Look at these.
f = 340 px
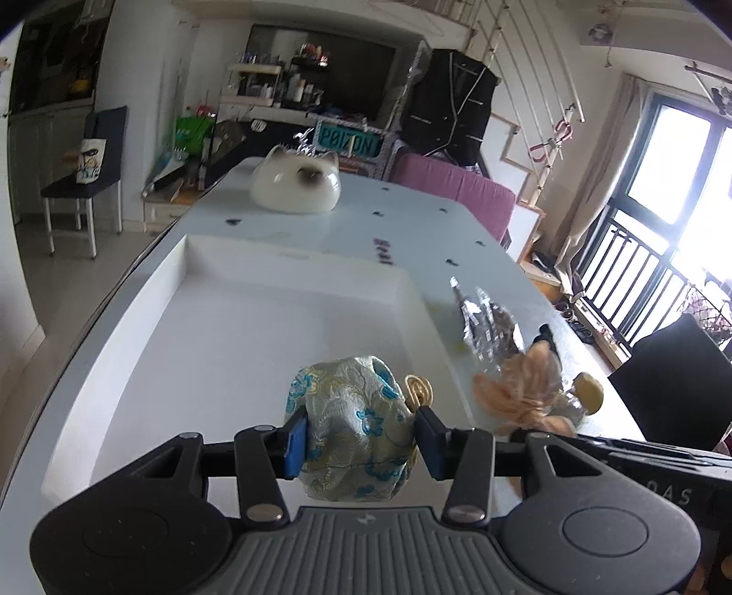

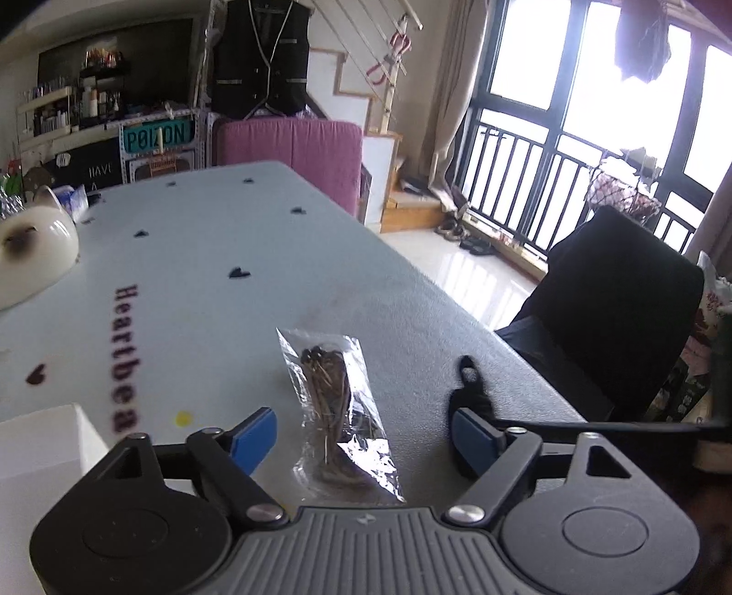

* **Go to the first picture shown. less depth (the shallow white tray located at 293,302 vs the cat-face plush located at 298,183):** the shallow white tray
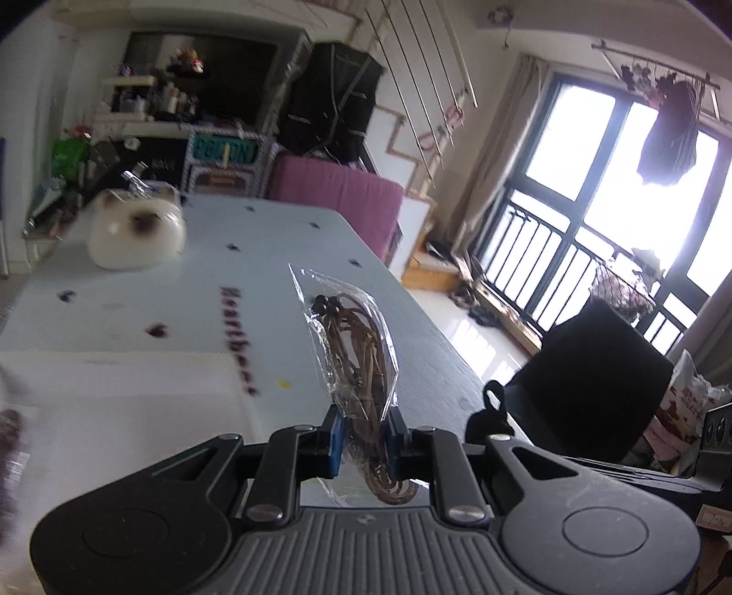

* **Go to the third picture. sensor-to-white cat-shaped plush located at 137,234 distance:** 42 cm
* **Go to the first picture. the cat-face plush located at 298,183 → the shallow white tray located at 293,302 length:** 30 cm
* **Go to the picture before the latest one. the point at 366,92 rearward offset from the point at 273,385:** 134 cm
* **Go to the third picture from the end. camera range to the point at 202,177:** 181 cm
